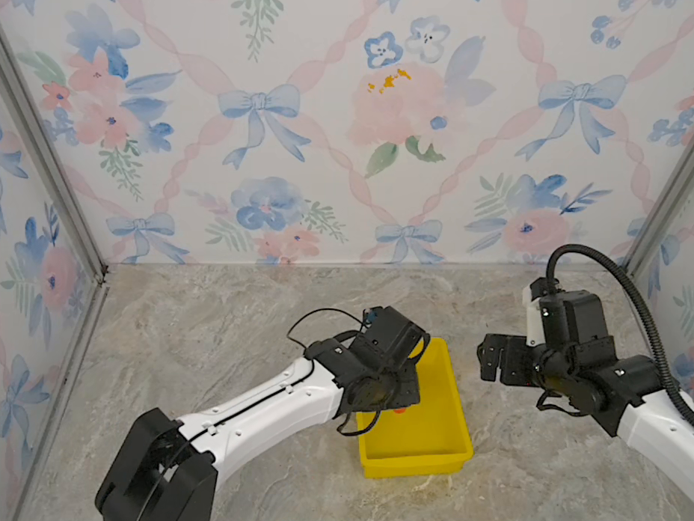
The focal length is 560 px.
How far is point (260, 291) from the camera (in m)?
1.189
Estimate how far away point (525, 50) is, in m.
0.903
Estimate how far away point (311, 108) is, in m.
0.982
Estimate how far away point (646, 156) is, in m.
1.052
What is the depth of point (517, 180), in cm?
109.7
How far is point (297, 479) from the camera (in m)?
0.929
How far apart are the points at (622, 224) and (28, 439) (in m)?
1.247
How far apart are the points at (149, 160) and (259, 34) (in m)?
0.324
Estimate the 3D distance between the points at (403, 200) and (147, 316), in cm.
57.4
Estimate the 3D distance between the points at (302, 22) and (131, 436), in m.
0.699
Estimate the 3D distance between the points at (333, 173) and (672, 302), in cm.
72.4
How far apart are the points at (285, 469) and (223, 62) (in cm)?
68.3
